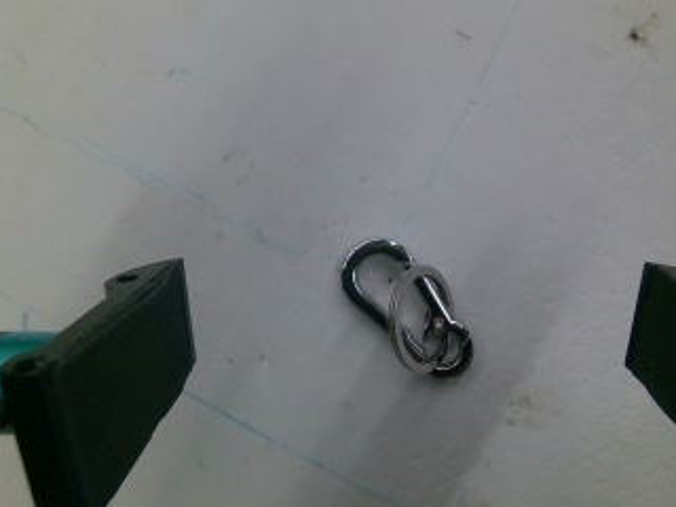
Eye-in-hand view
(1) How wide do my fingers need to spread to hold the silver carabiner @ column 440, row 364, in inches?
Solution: Maybe 1.0 inches.
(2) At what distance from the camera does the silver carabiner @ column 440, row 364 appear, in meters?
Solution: 0.141 meters, roughly.
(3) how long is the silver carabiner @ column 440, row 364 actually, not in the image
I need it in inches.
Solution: I'd guess 2.0 inches.
